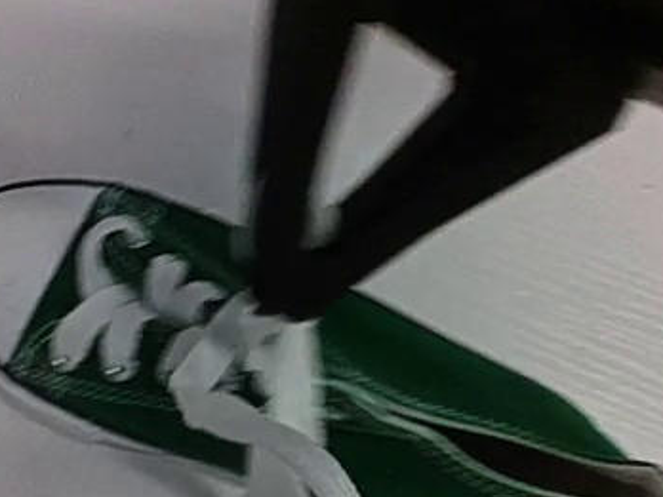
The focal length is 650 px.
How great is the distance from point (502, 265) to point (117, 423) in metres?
0.161

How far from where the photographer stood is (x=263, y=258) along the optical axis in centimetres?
12.2

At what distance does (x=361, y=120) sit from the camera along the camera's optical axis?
0.281 meters

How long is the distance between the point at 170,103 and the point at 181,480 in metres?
0.160

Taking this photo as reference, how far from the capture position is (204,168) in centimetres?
26.6

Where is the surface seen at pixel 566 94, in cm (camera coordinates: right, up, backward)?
(4.1, 2.8, -10.6)

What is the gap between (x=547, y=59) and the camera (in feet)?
0.338

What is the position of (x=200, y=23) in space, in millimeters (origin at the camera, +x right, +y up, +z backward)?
(-62, 109, -296)

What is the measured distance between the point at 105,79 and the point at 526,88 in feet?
0.741

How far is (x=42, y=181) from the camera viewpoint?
0.724ft

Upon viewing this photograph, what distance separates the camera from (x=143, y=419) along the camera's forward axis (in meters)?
0.189

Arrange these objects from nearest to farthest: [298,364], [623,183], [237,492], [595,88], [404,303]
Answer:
[595,88] < [298,364] < [237,492] < [404,303] < [623,183]

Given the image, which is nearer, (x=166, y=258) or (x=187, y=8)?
(x=166, y=258)

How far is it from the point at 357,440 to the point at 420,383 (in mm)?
26

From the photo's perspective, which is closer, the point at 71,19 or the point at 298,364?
the point at 298,364

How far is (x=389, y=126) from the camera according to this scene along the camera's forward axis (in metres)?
0.281

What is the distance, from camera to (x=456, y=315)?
25.0 centimetres

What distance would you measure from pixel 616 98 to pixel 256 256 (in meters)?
0.073

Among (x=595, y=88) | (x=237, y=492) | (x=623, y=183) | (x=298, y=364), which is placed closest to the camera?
(x=595, y=88)

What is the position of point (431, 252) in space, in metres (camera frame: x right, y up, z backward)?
(0.040, -0.001, -0.259)

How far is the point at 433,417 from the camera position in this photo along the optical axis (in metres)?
0.178

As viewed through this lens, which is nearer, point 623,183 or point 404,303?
point 404,303

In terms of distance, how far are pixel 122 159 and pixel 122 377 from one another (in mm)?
112
